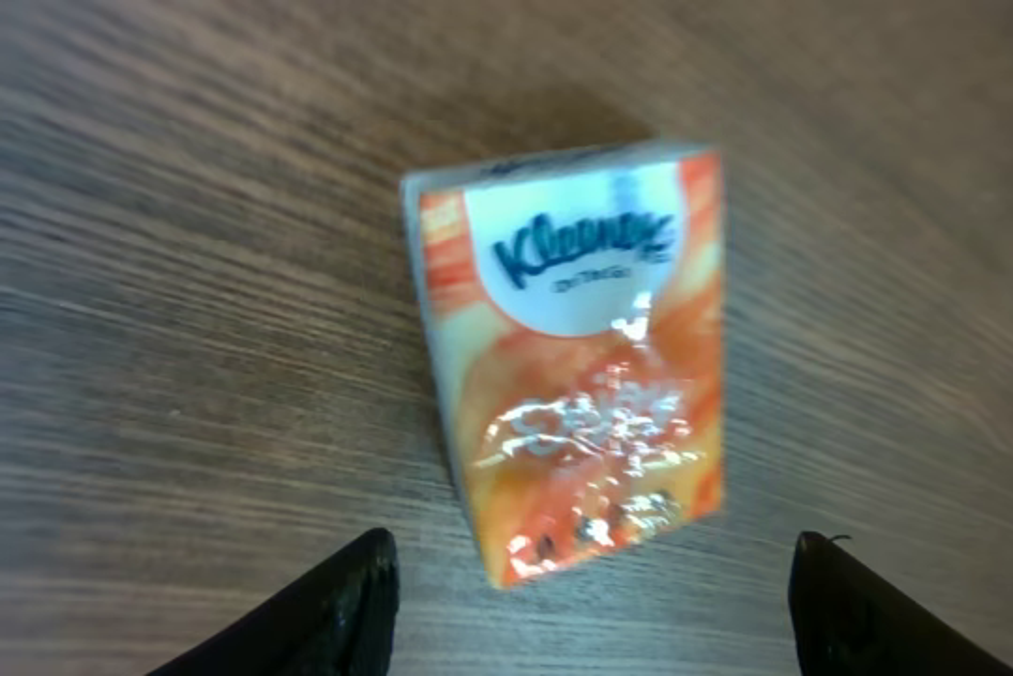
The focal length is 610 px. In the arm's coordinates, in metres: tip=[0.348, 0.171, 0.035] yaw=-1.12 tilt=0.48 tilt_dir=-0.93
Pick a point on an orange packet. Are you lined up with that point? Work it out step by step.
Orange packet: at (569, 250)
Spot straight below the gripper: (549, 501)
Offset right in the picture ≈ 0.004 m
Offset up in the picture ≈ 0.045 m
Picture right, in the arm's axes = (cos(yaw), sin(yaw)) = (cos(-1.12), sin(-1.12)) = (0.436, -0.900)
Picture up, in the arm's axes = (-sin(yaw), cos(yaw)) = (0.900, 0.436)
Move = offset right × picture right + offset up × picture up = 0.004 × (0.436, -0.900) + 0.045 × (0.900, 0.436) = (0.042, 0.016) m
Target = tip + move = (0.348, 0.171) + (0.042, 0.016) = (0.390, 0.187) m
Distance to move = √(0.042² + 0.016²) = 0.045 m
Lined up (within 0.02 m)? 0.045 ≥ 0.02, so no
